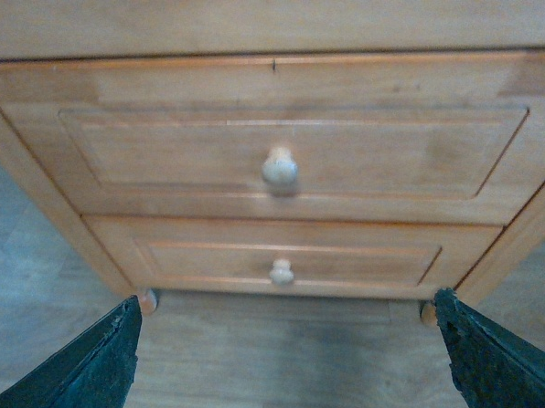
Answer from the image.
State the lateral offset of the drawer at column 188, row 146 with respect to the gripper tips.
Probably 0.05 metres to the left.
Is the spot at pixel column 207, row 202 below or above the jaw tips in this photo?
In the photo, the spot at pixel column 207, row 202 is above the jaw tips.
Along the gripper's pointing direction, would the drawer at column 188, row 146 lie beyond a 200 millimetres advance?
no
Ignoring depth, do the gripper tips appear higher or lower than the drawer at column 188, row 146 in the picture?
In the picture, the gripper tips appear lower than the drawer at column 188, row 146.
